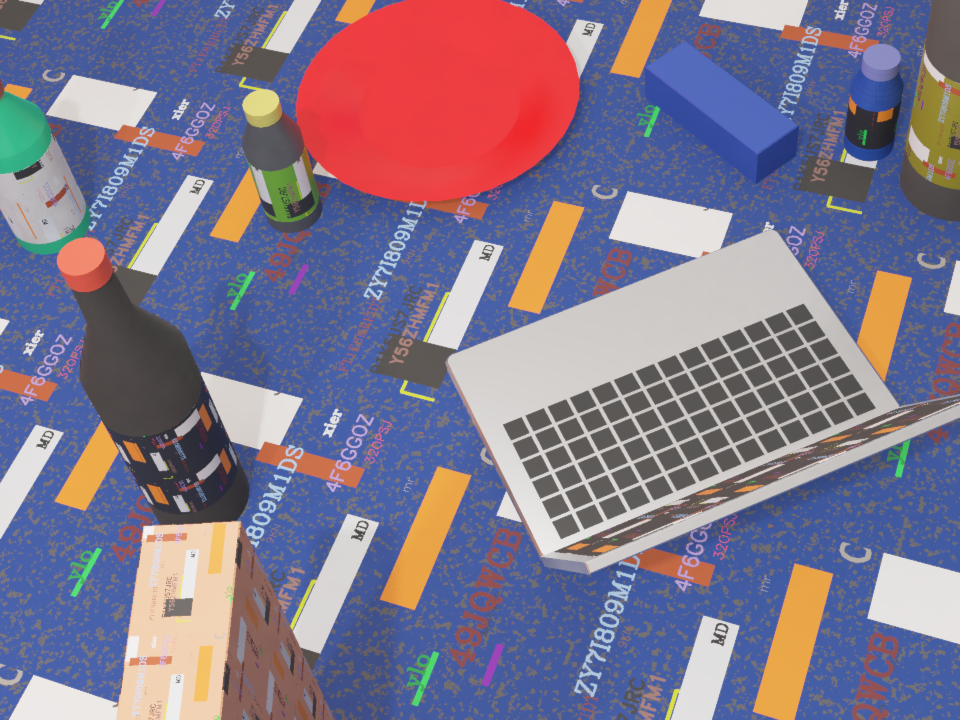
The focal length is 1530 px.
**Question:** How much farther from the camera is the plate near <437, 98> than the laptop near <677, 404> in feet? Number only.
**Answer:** 0.7

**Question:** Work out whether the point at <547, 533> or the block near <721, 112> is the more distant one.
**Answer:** block near <721, 112>

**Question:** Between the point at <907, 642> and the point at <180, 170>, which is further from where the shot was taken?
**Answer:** point at <180, 170>

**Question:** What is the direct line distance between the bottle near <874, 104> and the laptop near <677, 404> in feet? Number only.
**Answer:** 1.0

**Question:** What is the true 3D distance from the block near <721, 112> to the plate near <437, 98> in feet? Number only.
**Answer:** 0.9

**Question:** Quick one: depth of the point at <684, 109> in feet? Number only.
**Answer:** 4.4

